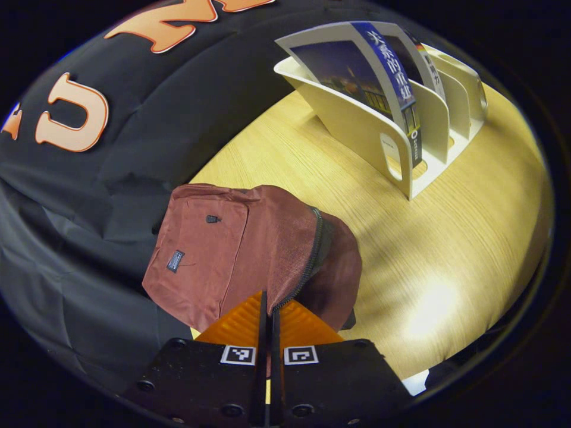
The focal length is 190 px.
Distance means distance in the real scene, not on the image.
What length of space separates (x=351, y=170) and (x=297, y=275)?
226 mm

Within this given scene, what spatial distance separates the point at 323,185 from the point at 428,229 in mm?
181

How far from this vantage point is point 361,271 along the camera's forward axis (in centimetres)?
22.1

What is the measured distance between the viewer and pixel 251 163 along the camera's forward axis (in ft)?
1.421

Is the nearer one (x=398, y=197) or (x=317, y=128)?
(x=398, y=197)

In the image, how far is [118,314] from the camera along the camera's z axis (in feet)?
1.220

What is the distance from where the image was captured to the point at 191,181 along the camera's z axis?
1.952ft

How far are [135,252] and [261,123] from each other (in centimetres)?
68.6

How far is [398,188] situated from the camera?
0.772 feet

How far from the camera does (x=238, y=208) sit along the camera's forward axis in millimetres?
301

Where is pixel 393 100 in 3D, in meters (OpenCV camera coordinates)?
(0.113, -0.129, 0.135)

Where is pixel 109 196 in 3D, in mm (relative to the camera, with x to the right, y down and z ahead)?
(-639, -83, 474)

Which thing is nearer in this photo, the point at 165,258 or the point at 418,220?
the point at 418,220

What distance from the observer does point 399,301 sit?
179 mm

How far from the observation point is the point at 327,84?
0.211 m

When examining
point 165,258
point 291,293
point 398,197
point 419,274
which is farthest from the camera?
point 165,258

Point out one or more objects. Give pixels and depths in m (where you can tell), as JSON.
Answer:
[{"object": "main zipper", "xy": [310, 262], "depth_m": 0.135}, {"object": "wooden table", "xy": [450, 238]}]

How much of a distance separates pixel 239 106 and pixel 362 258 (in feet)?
1.739
